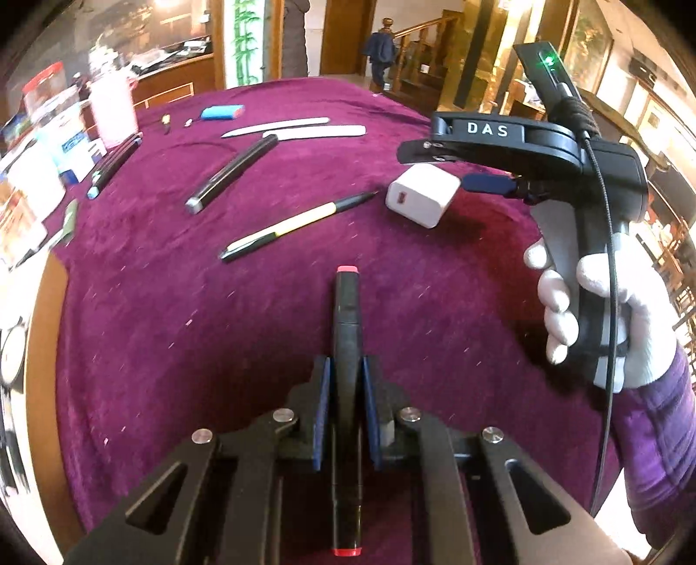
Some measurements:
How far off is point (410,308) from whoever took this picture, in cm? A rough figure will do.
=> 17
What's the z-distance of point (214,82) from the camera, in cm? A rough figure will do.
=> 77
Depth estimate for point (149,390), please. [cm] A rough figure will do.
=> 11
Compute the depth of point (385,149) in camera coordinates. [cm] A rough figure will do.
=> 30
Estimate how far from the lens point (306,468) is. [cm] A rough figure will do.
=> 6
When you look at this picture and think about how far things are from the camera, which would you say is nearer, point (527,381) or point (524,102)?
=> point (527,381)
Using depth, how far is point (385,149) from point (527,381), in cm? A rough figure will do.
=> 29
